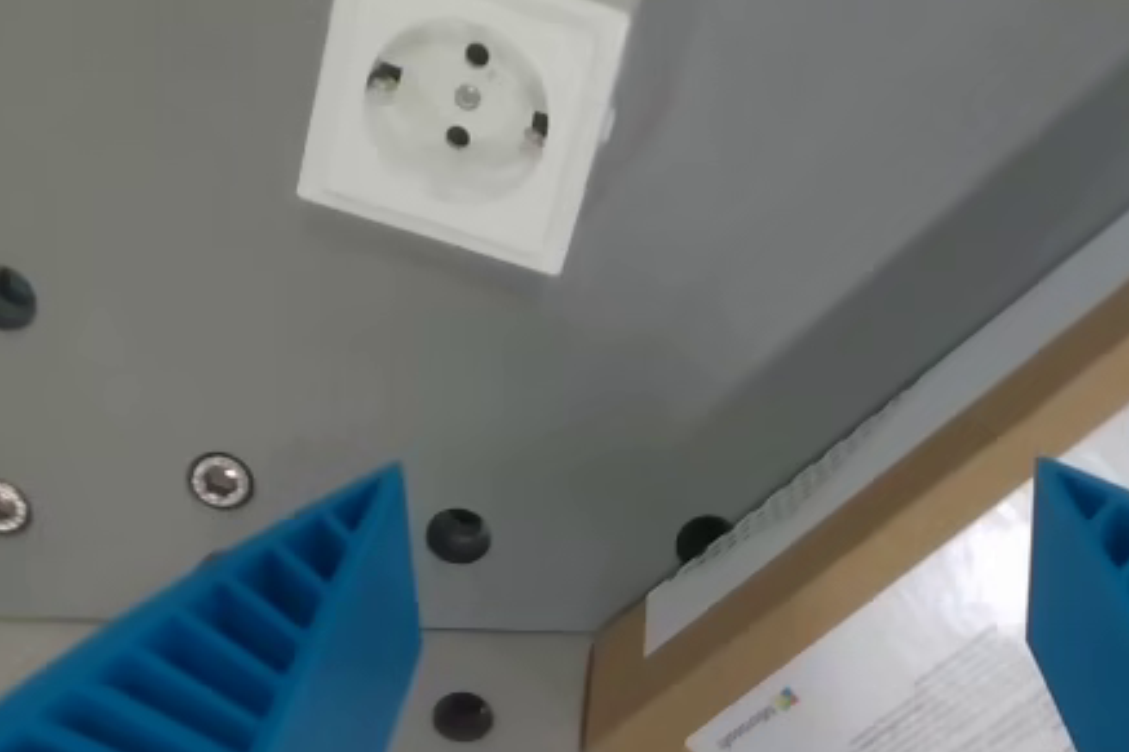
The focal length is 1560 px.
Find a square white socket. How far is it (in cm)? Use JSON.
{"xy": [468, 32], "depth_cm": 34.9}
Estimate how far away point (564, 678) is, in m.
0.461
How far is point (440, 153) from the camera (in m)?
0.358
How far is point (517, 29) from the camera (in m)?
0.333
